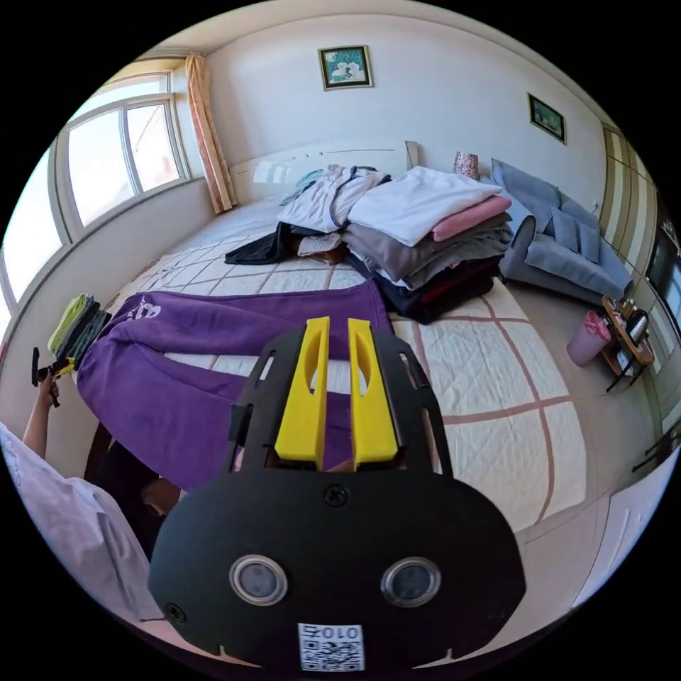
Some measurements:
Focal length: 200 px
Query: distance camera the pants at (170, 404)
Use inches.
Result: About 9.6 inches.
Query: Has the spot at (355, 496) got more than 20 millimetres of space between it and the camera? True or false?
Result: True.
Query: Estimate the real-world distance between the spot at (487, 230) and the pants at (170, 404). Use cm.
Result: About 59.8 centimetres.
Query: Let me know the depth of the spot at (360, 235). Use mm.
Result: About 318 millimetres.
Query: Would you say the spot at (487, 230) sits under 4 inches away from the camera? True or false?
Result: False.
